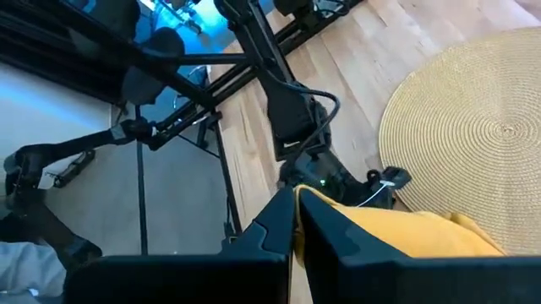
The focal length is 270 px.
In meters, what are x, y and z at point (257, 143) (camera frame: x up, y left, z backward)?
(0.027, 0.034, -0.700)

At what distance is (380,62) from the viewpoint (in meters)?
0.581

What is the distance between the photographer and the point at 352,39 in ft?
2.098

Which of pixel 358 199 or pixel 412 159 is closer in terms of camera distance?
pixel 358 199

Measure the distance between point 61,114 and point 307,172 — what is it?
9.709 ft

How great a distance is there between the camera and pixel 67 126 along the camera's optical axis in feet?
8.405

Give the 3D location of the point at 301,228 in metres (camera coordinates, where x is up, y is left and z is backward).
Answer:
(-0.025, -0.010, -0.091)

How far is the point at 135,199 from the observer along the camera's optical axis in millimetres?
2177

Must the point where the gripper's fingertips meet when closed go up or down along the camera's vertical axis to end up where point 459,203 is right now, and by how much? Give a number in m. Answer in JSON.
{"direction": "down", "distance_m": 0.061}

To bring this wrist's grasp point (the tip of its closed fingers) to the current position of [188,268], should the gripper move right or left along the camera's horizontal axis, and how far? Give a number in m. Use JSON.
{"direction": "left", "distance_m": 0.021}

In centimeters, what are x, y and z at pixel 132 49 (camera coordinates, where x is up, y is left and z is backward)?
(22.9, 30.4, -60.0)

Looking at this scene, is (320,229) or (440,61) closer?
(320,229)

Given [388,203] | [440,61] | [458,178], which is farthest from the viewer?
[440,61]

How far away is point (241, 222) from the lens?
651mm

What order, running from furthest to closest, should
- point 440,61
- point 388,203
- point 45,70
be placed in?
point 45,70 → point 440,61 → point 388,203

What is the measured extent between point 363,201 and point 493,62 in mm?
356

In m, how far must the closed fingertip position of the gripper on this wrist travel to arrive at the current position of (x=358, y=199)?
0.279

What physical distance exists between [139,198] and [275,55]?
2124 mm

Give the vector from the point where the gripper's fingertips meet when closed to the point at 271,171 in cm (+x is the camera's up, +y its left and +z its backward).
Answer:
(-2.4, 0.8, -54.0)

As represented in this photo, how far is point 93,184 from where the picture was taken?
263.9cm

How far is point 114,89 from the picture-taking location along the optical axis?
9.000ft

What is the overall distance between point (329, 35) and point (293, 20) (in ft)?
0.364

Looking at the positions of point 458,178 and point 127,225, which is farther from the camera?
point 127,225

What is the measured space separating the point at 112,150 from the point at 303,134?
2.755 metres

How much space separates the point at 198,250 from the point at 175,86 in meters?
1.234

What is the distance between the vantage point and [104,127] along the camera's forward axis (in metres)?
2.824

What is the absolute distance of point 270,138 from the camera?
68.1 centimetres
